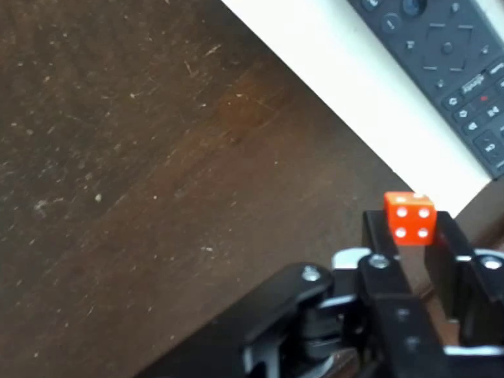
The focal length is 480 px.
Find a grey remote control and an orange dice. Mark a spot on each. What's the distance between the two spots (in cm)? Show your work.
Grey remote control: at (451, 48), depth ≈ 22.8 cm
Orange dice: at (412, 223), depth ≈ 15.9 cm
Offset in the image plane ≈ 8.5 cm
Depth offset = 22.8 - 15.9 = 6.9 cm
Total distance = √(offset in the image plane² + depth offset²) = √(8.5² + 6.9²) = 10.9 cm
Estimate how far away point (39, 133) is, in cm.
24.4
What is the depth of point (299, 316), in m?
0.11
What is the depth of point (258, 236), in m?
0.28
